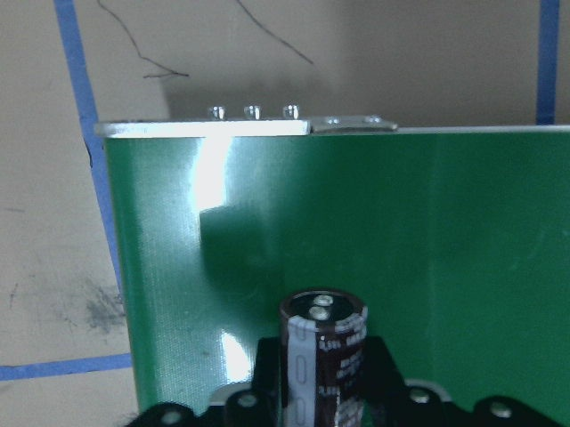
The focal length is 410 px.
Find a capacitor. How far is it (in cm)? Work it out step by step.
Location: (323, 320)
Endpoints: (280, 358), (362, 358)
Size in pixels = 362 − 280 = 82 px
True size ≈ 2.7 cm
Depth = focal length × true size / size in pixels = 410 × 2.7 / 82 = 13.5 cm
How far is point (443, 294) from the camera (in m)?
0.172
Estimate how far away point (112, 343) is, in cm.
25.7
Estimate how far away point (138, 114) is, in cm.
22.1
